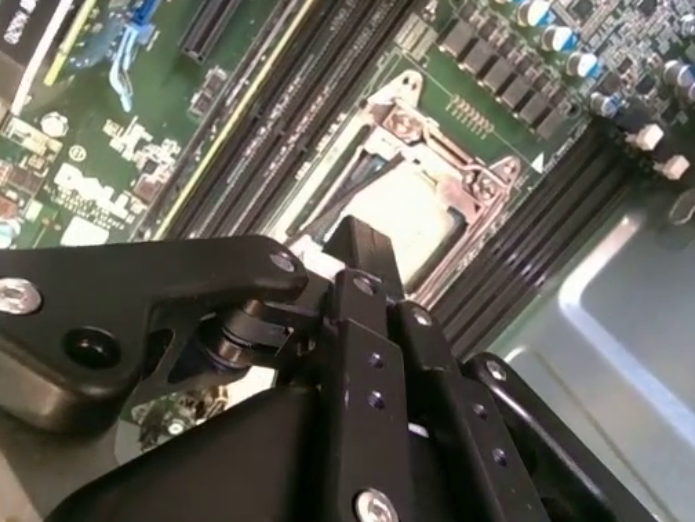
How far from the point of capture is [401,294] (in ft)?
0.432

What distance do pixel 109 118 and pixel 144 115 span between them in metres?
0.011

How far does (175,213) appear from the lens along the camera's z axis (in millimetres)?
200

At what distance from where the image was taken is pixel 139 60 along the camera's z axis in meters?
0.179

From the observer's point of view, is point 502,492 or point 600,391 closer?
point 502,492

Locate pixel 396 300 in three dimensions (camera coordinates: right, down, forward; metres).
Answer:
(0.011, 0.009, 0.127)

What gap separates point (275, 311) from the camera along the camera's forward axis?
0.103m

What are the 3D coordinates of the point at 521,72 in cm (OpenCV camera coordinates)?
(6.5, -7.0, 20.5)

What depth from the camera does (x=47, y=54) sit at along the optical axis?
11.2cm

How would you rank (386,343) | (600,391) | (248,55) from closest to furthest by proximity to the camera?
(386,343) < (248,55) < (600,391)

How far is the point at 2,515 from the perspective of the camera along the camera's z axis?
0.061 meters

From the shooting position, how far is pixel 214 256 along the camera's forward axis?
0.325ft

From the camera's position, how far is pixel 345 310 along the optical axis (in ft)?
0.340

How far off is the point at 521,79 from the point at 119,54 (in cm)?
13.8

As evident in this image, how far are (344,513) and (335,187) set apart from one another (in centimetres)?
15.9

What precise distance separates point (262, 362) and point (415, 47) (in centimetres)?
13.5

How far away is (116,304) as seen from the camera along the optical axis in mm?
76

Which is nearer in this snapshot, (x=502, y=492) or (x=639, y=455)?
(x=502, y=492)

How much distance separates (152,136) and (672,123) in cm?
20.8

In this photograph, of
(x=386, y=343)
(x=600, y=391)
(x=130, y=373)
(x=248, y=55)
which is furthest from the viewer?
(x=600, y=391)

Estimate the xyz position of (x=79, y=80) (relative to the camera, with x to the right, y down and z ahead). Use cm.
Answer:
(-8.9, -5.9, 17.8)

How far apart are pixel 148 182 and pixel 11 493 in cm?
15.3

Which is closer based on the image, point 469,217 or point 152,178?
point 152,178
